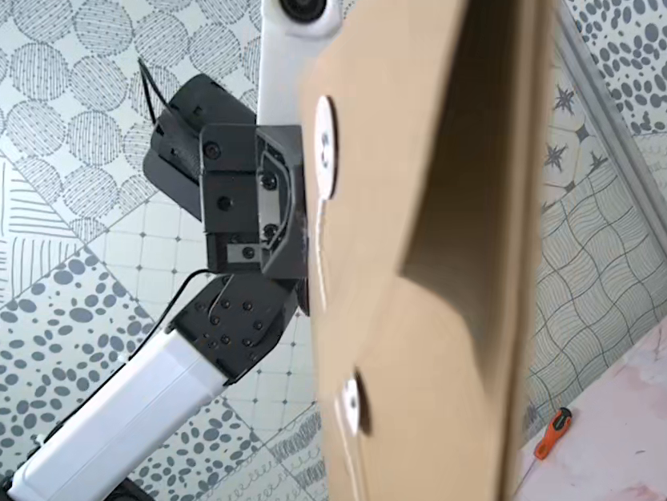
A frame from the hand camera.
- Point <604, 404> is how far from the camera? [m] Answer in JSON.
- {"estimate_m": 0.725}
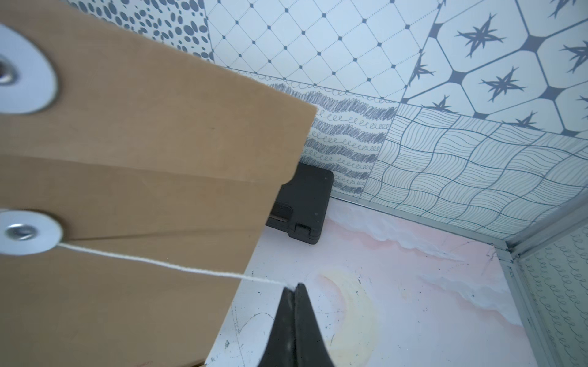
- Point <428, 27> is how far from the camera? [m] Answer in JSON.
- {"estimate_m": 0.323}
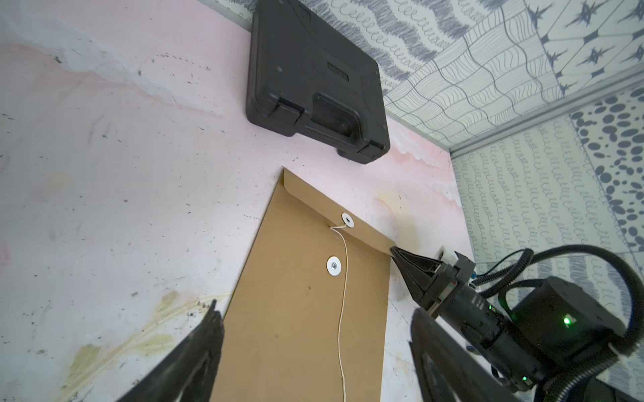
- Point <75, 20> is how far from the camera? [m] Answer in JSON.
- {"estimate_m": 0.215}
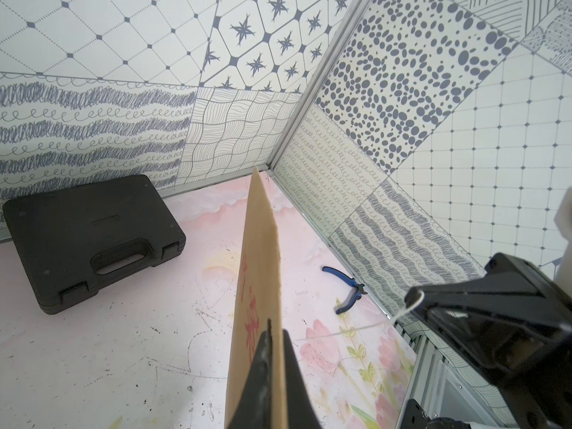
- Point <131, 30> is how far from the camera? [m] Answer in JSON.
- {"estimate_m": 0.329}
